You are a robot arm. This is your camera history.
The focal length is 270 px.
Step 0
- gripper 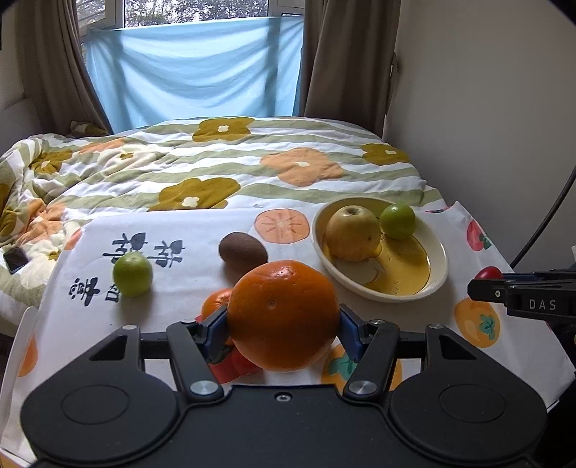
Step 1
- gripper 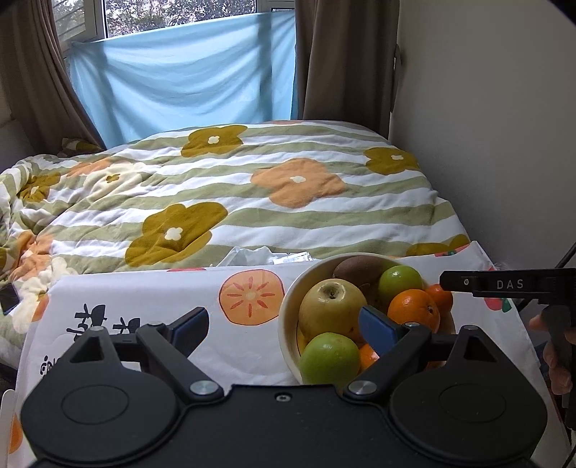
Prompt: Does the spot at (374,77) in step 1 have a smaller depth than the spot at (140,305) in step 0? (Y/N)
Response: N.

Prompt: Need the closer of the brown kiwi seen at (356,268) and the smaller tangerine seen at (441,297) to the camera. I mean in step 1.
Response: smaller tangerine

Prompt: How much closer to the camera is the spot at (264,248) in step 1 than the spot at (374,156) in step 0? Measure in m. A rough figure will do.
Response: 0.44

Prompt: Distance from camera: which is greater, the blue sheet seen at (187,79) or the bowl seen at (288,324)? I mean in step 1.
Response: blue sheet

